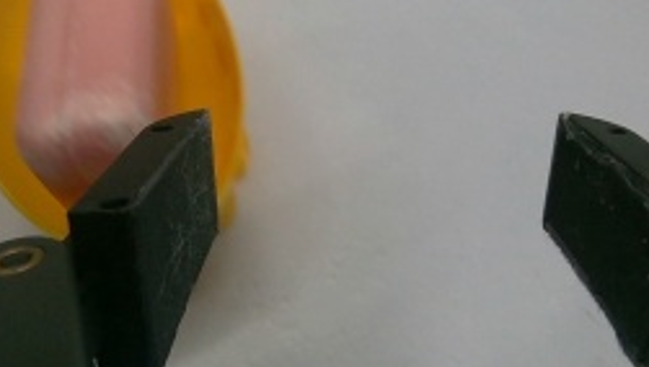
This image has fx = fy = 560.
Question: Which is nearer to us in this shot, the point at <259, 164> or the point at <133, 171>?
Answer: point at <133, 171>

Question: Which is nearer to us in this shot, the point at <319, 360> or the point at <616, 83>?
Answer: point at <319, 360>

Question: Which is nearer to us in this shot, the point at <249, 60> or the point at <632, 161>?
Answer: point at <632, 161>

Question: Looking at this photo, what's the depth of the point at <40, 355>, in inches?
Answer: 2.4

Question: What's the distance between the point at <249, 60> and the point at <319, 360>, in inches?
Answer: 4.7

